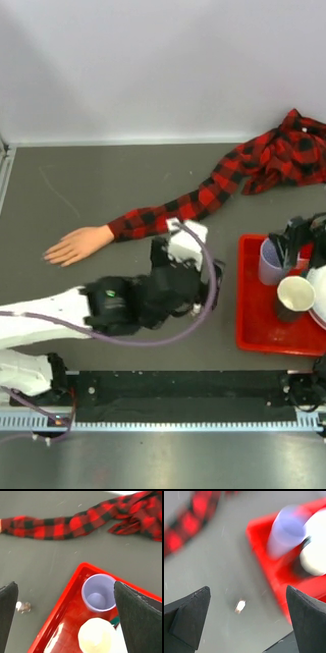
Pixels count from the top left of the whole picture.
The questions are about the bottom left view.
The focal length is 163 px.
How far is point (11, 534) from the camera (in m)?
0.60
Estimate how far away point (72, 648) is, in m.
0.44
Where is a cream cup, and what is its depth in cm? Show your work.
Location: (96, 638)
Opposite edges: (79, 630), (115, 647)
Apparent span = sqrt((115 - 79)^2 + (647 - 630)^2) = 40 px
Actual span: about 8.1 cm
Depth = focal length * actual span / apparent span = 163 * 8.1 / 40 = 33.0 cm
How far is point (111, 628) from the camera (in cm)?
35.9
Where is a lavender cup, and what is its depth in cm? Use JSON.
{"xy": [98, 592], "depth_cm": 45.4}
